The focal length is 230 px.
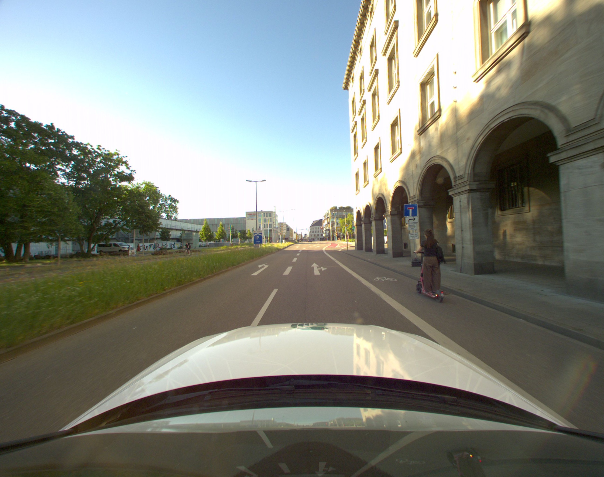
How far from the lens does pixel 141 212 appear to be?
2854cm

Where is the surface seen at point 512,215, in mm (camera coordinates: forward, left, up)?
(10025, -9150, 945)

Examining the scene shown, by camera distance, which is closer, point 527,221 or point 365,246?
point 527,221

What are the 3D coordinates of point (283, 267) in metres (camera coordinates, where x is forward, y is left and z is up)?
(12.47, 1.24, -1.66)

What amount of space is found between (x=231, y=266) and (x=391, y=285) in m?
8.35

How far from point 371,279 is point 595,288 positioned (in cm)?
515

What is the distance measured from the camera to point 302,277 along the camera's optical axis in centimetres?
898

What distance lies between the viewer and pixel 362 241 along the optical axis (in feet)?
85.2

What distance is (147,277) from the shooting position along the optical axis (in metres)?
6.75

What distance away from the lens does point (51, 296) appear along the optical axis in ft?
12.9

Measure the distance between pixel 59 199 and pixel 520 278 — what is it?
30123 millimetres

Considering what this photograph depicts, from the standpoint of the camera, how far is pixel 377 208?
18705 millimetres

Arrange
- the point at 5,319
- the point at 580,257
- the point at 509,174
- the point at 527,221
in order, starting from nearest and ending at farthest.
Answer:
the point at 5,319 → the point at 580,257 → the point at 527,221 → the point at 509,174

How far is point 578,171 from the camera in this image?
4.67 metres

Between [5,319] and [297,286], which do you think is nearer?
[5,319]

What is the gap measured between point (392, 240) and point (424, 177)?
5279 mm

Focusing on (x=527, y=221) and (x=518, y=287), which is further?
(x=527, y=221)

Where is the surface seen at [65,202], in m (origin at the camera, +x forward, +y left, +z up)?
(19.91, 21.18, 3.00)

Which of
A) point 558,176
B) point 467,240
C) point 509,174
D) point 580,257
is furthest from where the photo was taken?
point 509,174

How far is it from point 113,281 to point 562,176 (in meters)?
10.8

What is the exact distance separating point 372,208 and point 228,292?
15.5m

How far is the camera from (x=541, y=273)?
705 cm

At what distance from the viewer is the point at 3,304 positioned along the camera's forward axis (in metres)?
3.70
